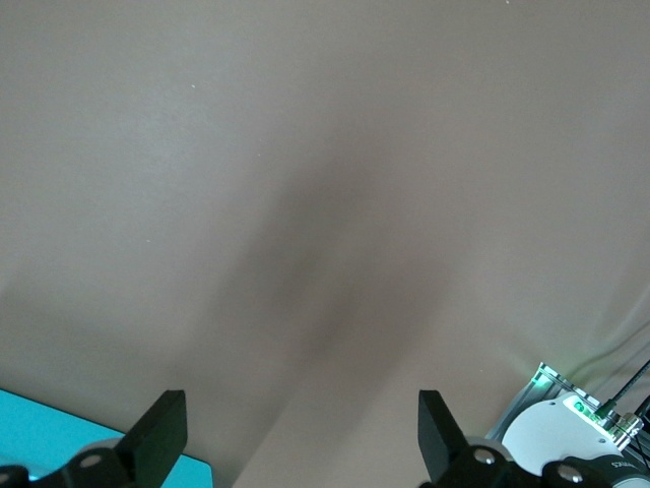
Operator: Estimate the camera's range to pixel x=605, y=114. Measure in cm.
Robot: 52.9 cm
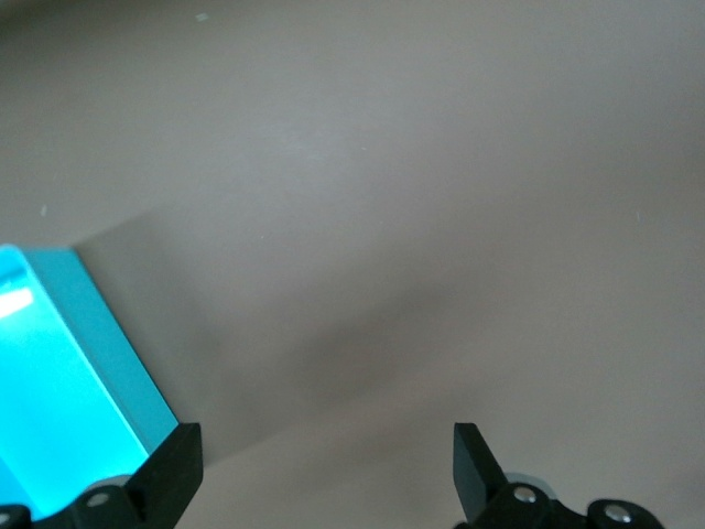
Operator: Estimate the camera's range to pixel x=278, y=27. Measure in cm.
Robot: 49.3 cm
